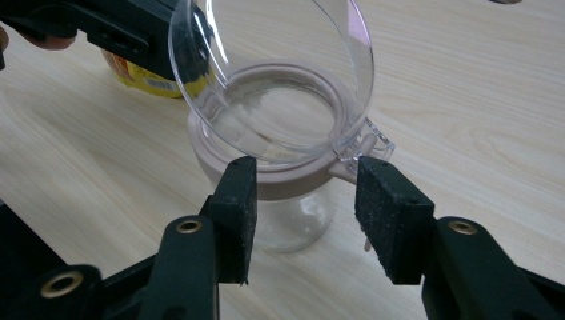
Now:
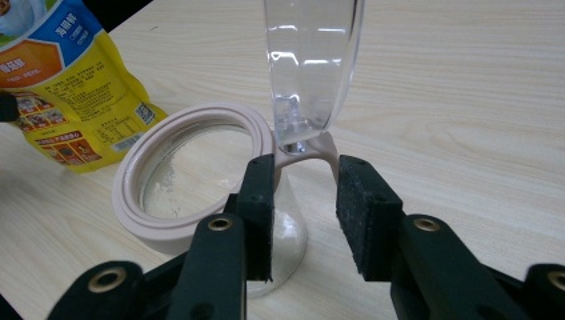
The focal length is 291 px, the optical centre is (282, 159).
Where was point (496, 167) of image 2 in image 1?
[532, 180]
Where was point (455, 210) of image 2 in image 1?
[492, 211]
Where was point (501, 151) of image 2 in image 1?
[537, 166]
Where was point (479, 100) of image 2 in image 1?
[519, 116]
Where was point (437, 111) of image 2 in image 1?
[481, 119]
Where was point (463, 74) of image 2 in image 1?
[506, 88]
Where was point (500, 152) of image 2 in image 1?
[536, 167]
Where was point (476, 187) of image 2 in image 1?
[513, 195]
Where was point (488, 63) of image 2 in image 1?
[530, 83]
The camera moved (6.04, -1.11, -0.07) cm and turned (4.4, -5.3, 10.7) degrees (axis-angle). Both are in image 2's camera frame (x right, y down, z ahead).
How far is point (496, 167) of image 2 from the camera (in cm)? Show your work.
Match in image 1: (532, 180)
Lens distortion: small
Corrected for the turn = (532, 180) rotated by (-4.4, 5.3, -10.7) degrees = (585, 151)
Disparity in x = 585 - 496 = 89 px
Pixels from centre = 585 - 282 = 303 px
Depth = (focal length × move right - pixels from centre × move ahead) / disparity = (291 × 6.04 - 303 × (-0.07)) / 89 = (1757.64 - (-21.21)) / 89 = 1778.85 / 89 = 20.0 cm
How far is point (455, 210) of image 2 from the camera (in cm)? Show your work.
Match in image 1: (492, 211)
Lens distortion: small
Corrected for the turn = (492, 211) rotated by (-4.4, 5.3, -10.7) degrees = (548, 193)
Disparity in x = 548 - 455 = 93 px
Pixels from centre = 548 - 282 = 266 px
Depth = (focal length × move right - pixels from centre × move ahead) / disparity = (291 × 6.04 - 266 × (-0.07)) / 93 = (1757.64 - (-18.62)) / 93 = 1776.26 / 93 = 19.1 cm
